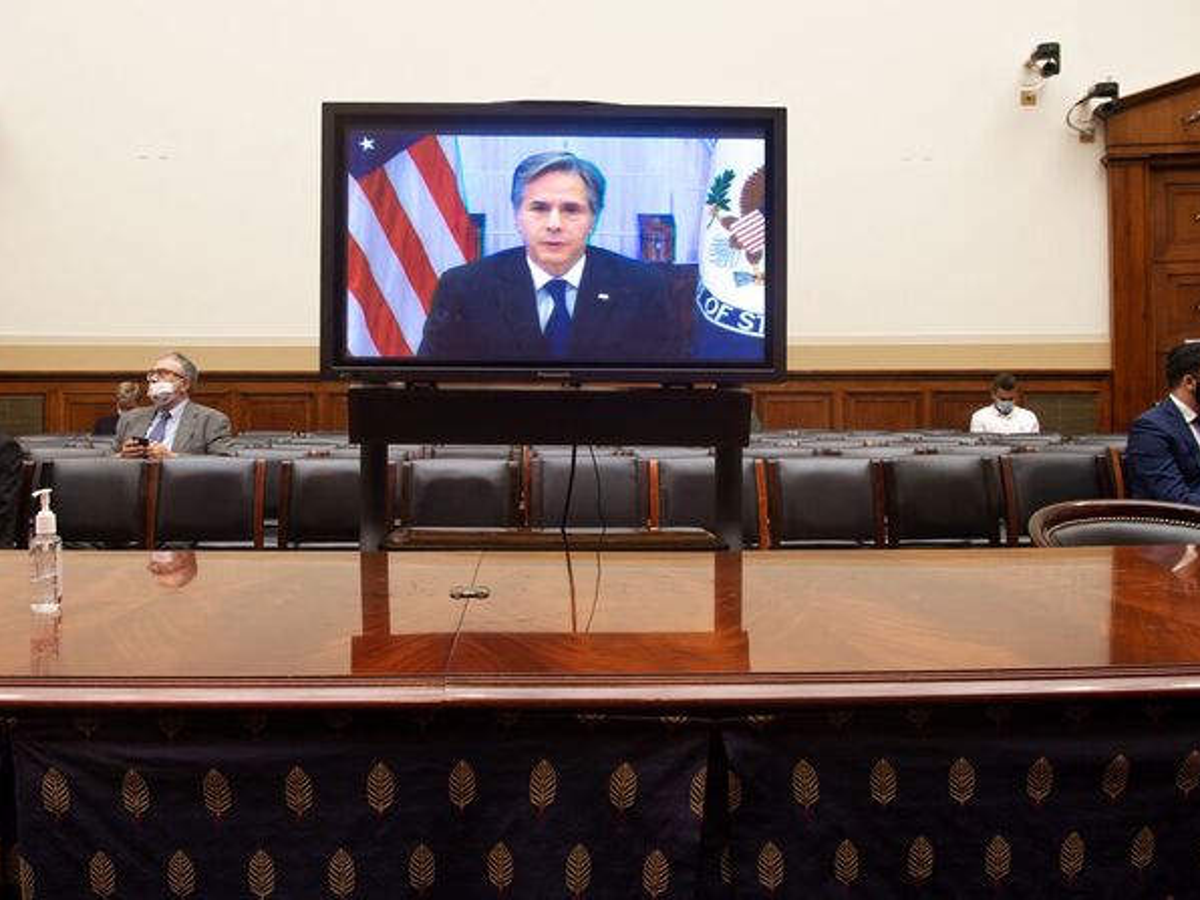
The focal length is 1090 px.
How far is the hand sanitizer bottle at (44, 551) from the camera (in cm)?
145.8
